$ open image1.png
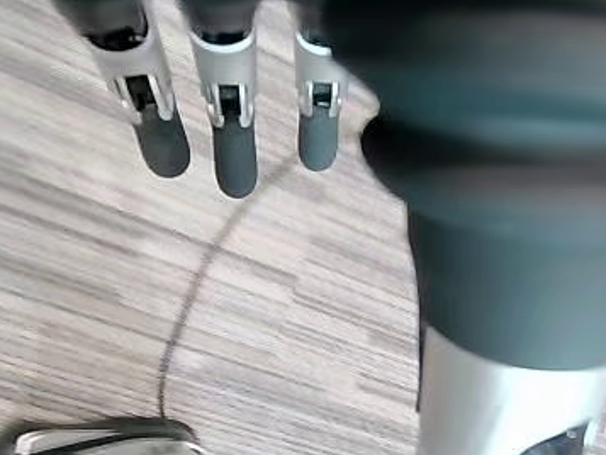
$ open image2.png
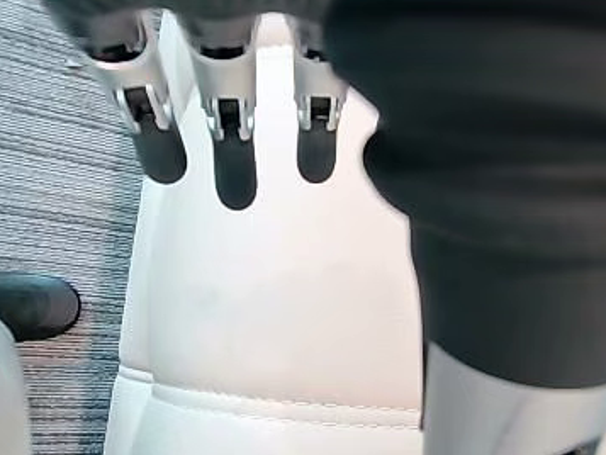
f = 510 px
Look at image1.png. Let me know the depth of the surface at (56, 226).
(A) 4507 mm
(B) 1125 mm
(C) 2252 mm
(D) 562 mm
D

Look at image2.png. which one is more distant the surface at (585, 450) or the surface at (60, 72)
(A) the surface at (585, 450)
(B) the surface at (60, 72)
B

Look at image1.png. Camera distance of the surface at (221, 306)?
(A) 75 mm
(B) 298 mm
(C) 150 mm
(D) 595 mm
D

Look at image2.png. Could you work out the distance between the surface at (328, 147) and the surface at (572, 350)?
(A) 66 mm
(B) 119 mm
B

